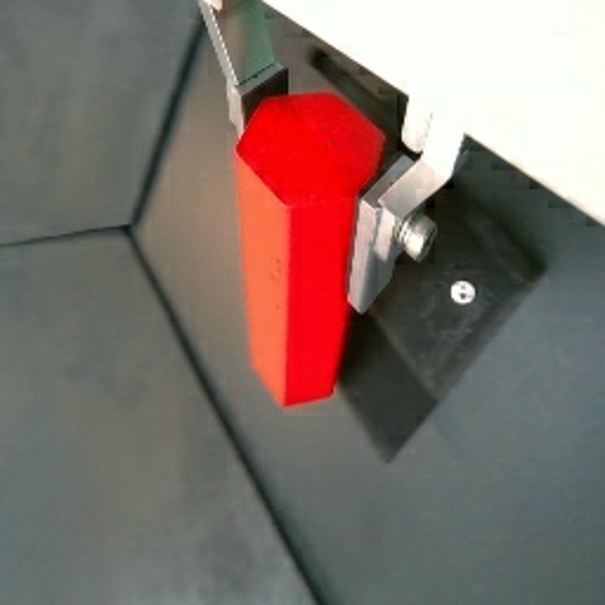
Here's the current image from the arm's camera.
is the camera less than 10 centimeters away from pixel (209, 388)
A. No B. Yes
A. No
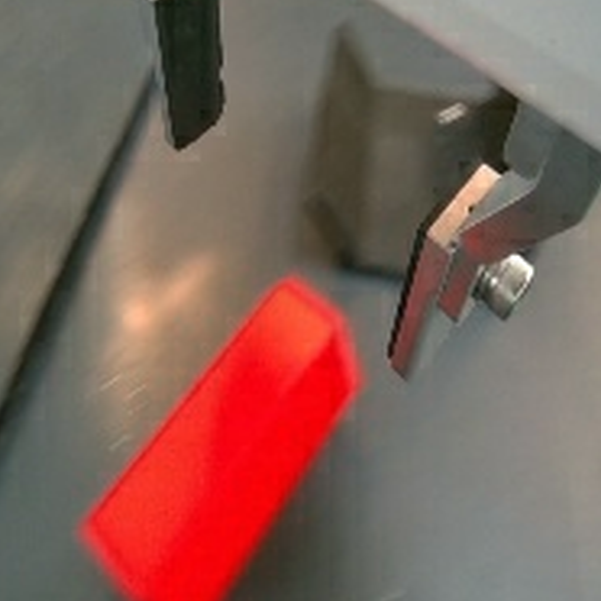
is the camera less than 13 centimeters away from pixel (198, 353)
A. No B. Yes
A. No
